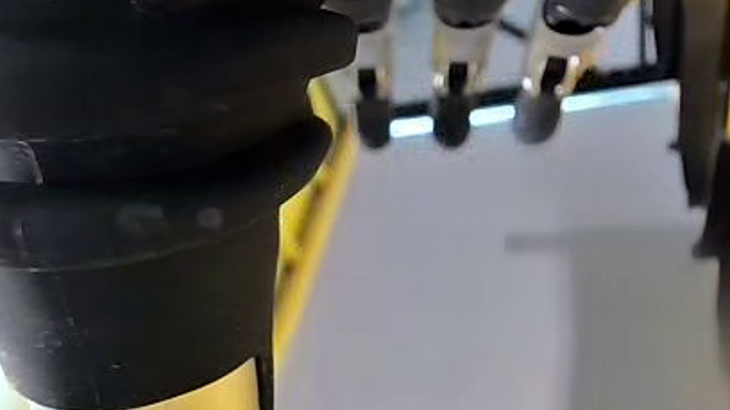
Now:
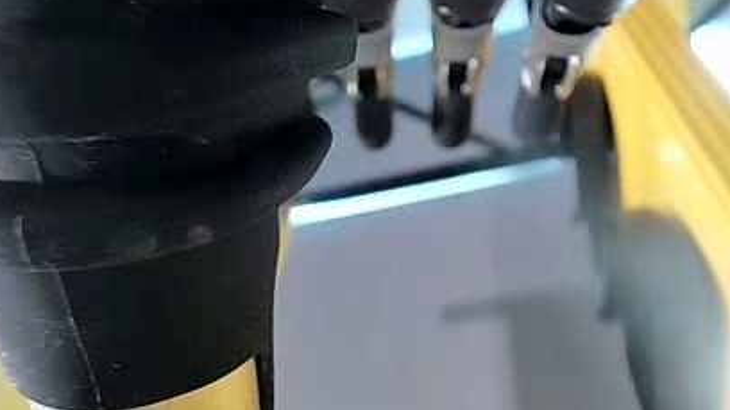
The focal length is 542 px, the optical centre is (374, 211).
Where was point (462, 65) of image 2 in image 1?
on the gripper
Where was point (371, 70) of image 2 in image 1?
on the gripper
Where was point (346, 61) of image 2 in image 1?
on the gripper
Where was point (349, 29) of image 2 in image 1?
on the gripper
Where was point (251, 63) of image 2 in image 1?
on the gripper
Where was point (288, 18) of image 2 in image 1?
on the gripper
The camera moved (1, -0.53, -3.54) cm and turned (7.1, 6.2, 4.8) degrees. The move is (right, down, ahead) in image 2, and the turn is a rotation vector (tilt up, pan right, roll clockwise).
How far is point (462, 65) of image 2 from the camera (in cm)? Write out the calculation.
In image 1: it moves with the camera, so can't triangulate
Depth by eye ≈ 17.0 cm
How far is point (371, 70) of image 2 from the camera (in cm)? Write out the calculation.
In image 1: it moves with the camera, so can't triangulate
Depth by eye ≈ 16.4 cm
